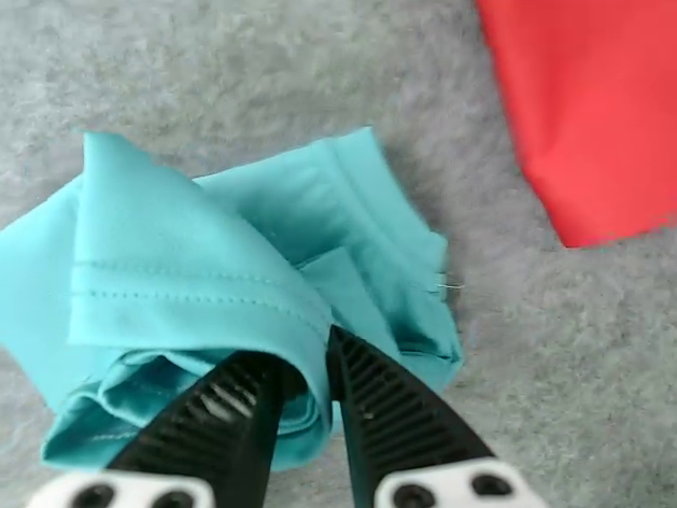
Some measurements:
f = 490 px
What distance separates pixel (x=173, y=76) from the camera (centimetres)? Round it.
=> I'd say 19 cm.
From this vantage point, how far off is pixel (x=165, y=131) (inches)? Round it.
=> Approximately 8 in.
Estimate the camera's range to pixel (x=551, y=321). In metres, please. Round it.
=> It's roughly 0.22 m from the lens.
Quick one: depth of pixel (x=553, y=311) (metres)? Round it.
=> It's about 0.22 m away.
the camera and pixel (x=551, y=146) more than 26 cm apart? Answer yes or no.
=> No.
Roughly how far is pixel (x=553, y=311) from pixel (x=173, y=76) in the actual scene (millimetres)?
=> Roughly 189 mm.
